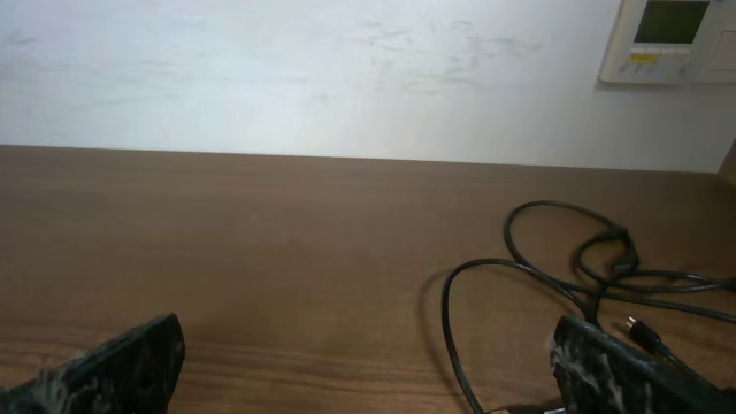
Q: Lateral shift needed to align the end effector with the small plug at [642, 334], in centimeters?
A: right by 22 centimeters
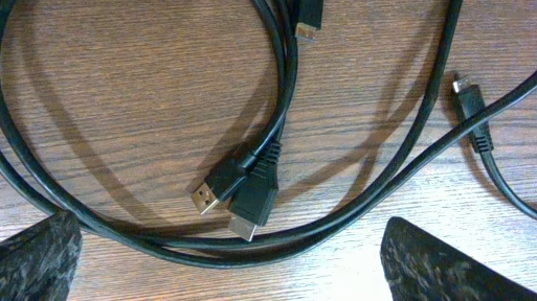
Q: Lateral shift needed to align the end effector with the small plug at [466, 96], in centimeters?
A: right by 13 centimeters
